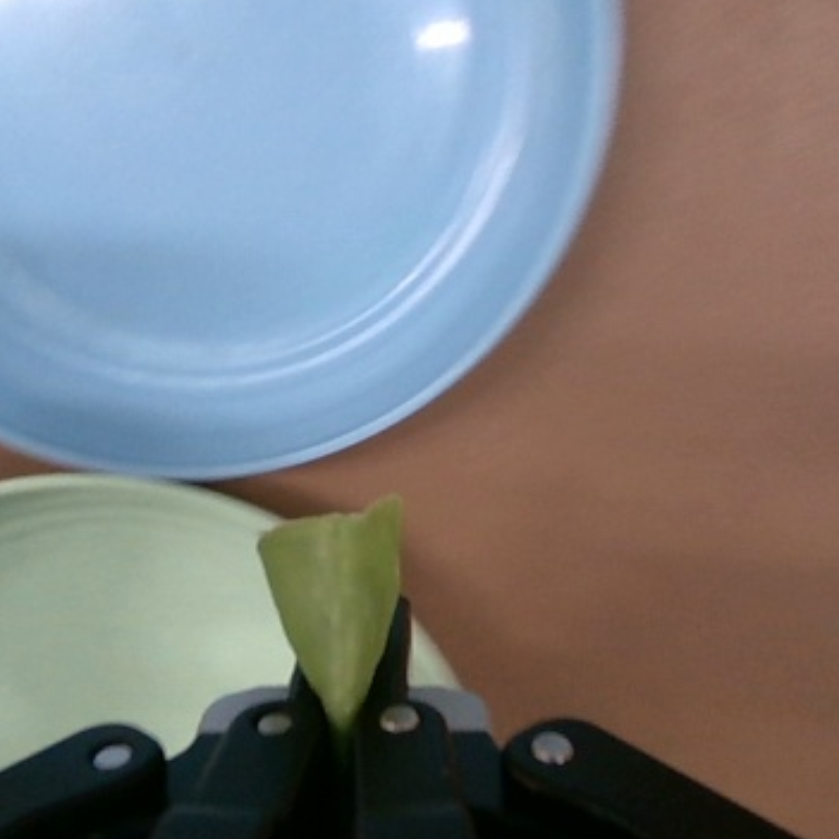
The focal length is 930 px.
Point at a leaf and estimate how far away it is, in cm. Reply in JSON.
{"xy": [333, 565], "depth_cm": 13.0}
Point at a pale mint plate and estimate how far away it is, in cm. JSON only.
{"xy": [20, 613], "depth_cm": 23.6}
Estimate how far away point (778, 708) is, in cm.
25.7
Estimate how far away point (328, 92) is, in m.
0.22
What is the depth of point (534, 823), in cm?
10.5
